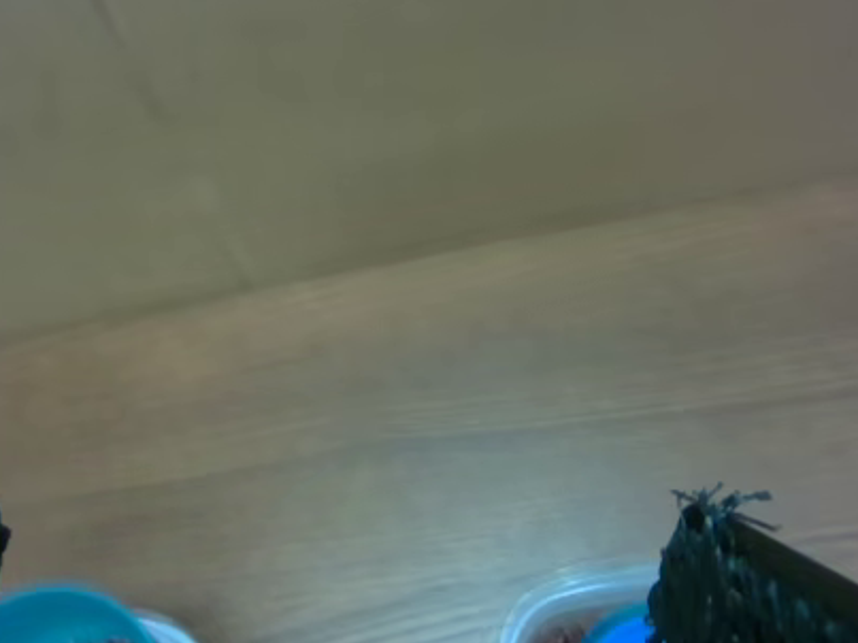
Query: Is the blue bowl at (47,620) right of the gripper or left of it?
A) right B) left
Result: B) left
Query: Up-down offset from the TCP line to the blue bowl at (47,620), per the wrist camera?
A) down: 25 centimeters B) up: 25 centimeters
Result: A) down: 25 centimeters
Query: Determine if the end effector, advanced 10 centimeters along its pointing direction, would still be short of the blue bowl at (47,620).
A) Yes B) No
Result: A) Yes
